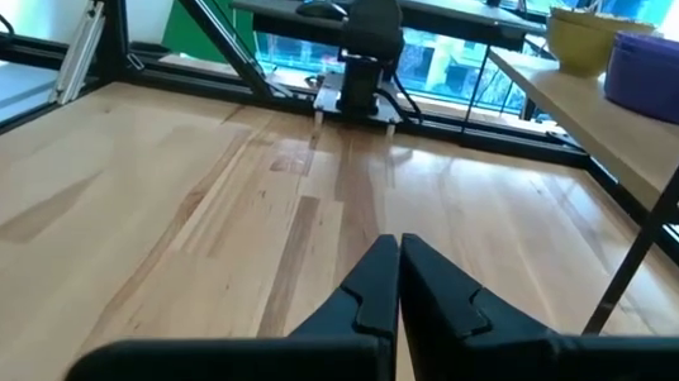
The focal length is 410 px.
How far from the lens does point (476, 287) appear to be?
0.238 feet

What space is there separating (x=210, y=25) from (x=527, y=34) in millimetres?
777

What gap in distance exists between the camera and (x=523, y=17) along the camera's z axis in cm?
111.9

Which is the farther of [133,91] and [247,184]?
[133,91]

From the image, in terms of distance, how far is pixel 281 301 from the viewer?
30.0 centimetres

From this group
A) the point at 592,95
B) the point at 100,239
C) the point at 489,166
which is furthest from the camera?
the point at 489,166

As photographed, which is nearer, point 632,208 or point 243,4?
point 632,208

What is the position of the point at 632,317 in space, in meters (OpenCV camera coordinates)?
(0.251, 0.108, 0.338)

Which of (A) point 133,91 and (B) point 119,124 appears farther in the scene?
(A) point 133,91

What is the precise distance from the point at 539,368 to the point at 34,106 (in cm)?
59.4

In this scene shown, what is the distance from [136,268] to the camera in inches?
12.07

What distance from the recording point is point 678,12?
261.4 cm

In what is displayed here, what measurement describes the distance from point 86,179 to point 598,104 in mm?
476

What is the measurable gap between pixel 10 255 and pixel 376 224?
0.935 feet

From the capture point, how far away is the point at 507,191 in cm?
50.3

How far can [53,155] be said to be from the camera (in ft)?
1.37

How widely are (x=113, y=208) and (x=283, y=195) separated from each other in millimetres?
148

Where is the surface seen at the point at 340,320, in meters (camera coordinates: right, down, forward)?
(0.000, 0.020, 0.062)

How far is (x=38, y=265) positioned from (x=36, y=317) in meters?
0.05

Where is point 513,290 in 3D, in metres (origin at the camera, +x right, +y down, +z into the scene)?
(0.149, 0.085, 0.346)

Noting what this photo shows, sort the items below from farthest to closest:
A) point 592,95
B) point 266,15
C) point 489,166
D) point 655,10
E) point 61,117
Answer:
point 655,10 > point 266,15 > point 489,166 > point 61,117 > point 592,95

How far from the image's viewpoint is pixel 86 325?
0.26 metres

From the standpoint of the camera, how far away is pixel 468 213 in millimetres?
444
